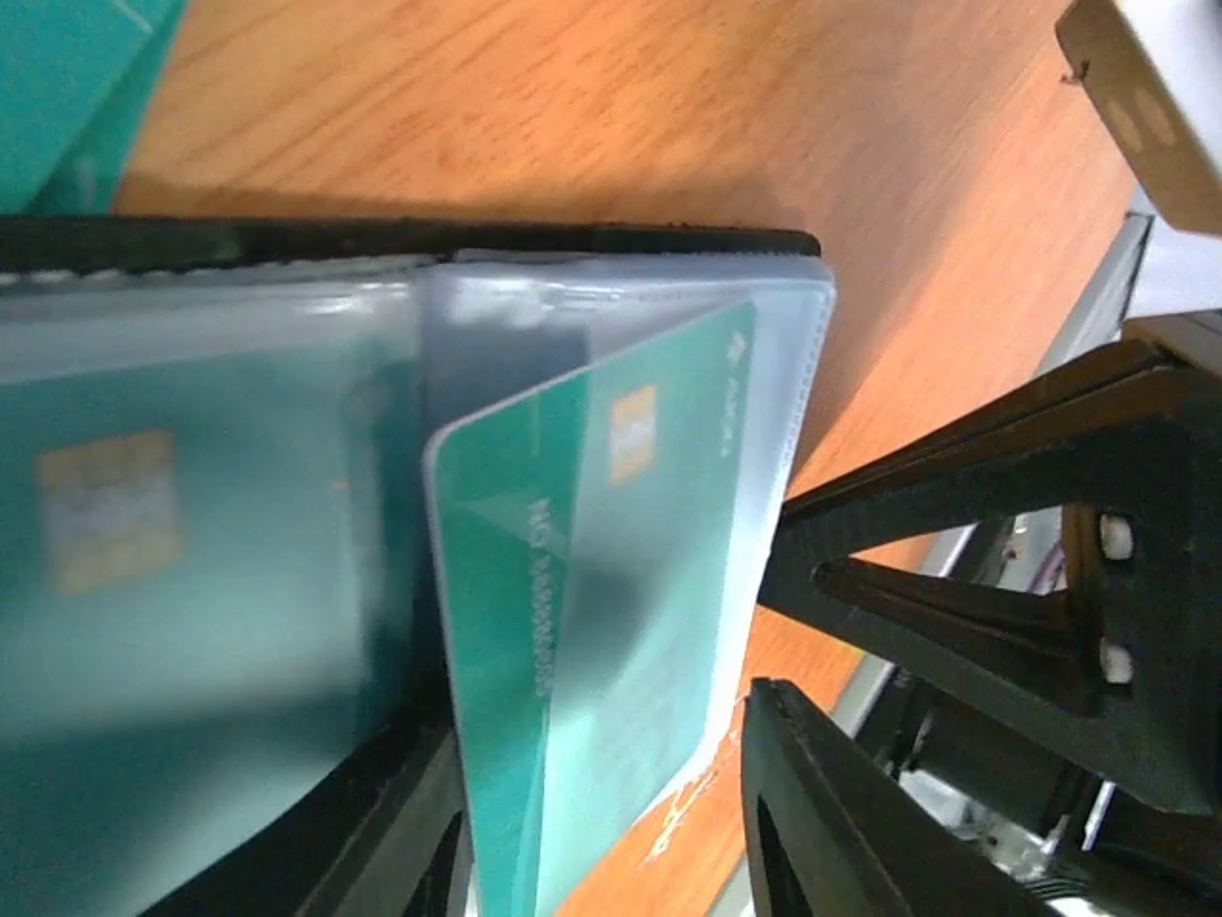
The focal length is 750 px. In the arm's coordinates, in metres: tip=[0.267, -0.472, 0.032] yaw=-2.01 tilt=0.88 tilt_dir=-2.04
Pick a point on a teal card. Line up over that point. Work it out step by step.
Teal card: at (583, 495)
Going straight down, the gripper lands at: (581, 698)
Offset right in the picture ~ 0.001 m
Offset up in the picture ~ 0.031 m
Picture right, in the arm's axes = (cos(yaw), sin(yaw)) = (cos(-2.01), sin(-2.01)) = (-0.425, -0.905)
Picture up, in the arm's axes = (-sin(yaw), cos(yaw)) = (0.905, -0.425)
Move = offset right * picture right + offset up * picture up = 0.001 * (-0.425, -0.905) + 0.031 * (0.905, -0.425) = (0.028, -0.014) m
Goal = tip + move = (0.267, -0.472) + (0.028, -0.014) = (0.295, -0.486) m
Length of the move = sqrt(0.028**2 + (-0.014)**2) = 0.031 m
Lined up before the move (within 0.02 m)? 0.031 >= 0.02, so no
